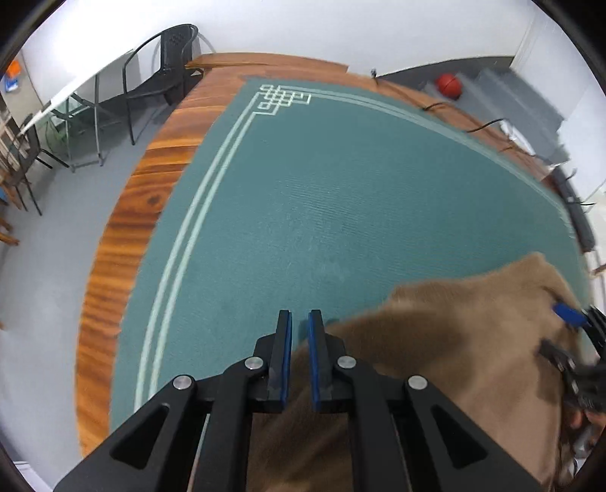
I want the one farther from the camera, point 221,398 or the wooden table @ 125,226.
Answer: The wooden table @ 125,226.
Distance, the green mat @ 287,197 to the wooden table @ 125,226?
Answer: 15.9 centimeters.
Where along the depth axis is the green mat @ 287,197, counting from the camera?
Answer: 19.6 centimeters.
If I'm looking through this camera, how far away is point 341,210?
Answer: 19.5 centimeters.
